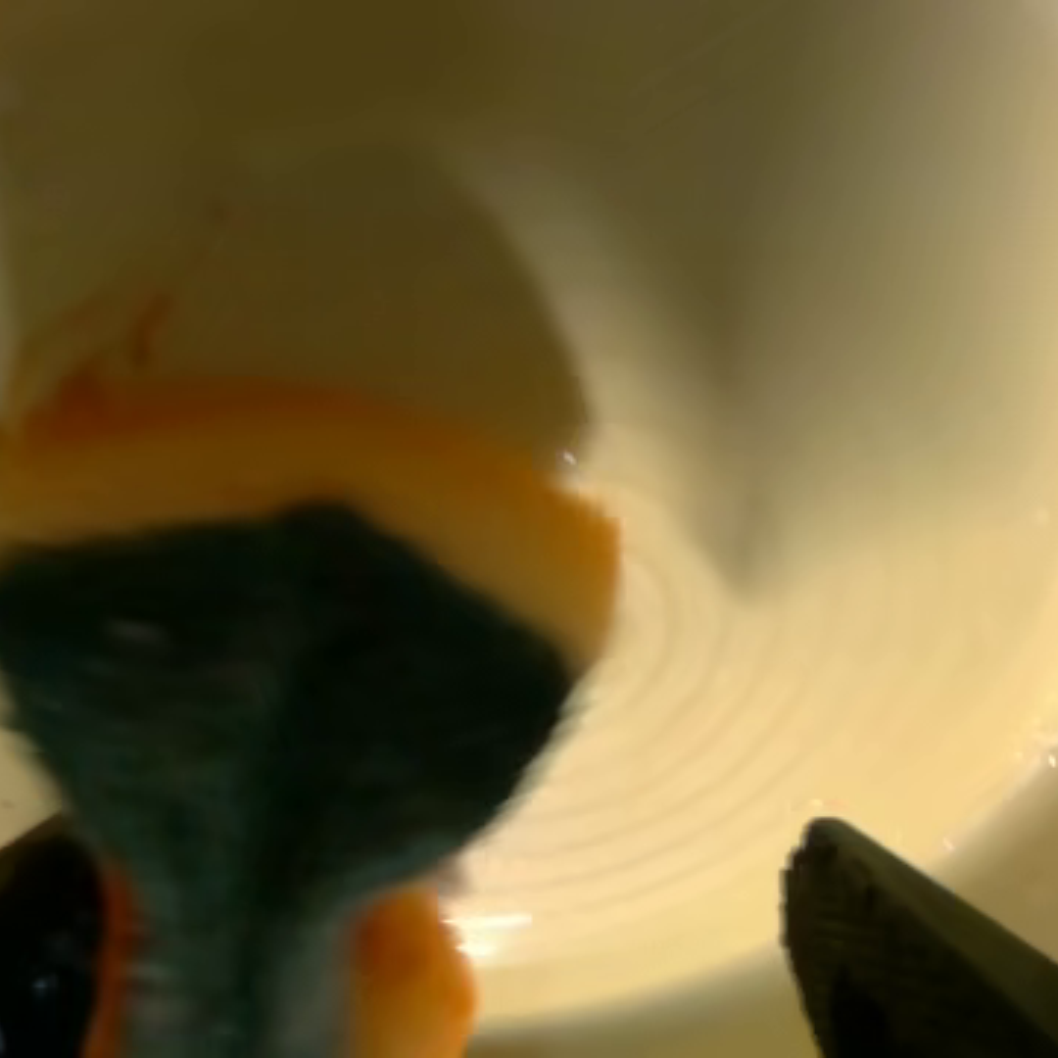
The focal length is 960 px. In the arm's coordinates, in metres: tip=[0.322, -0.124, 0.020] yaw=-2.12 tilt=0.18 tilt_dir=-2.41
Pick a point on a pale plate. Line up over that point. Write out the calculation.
Pale plate: at (891, 274)
Spot straight below the gripper: (407, 721)
Error right in the image ≈ 0.050 m
Error up in the image ≈ 0.053 m
Image right, in the arm's axes = (cos(yaw), sin(yaw)) = (cos(-2.12), sin(-2.12)) = (-0.522, -0.853)
Image up, in the arm's axes = (-sin(yaw), cos(yaw)) = (0.853, -0.522)
Move = error right × image right + error up × image up = 0.050 × (-0.522, -0.853) + 0.053 × (0.853, -0.522) = (0.019, -0.070) m
New position = tip + move = (0.322, -0.124) + (0.019, -0.070) = (0.341, -0.194) m
Distance to move = √(0.019² + (-0.070)²) = 0.073 m
Lined up before moving (within 0.02 m)? 0.073 ≥ 0.02, so no
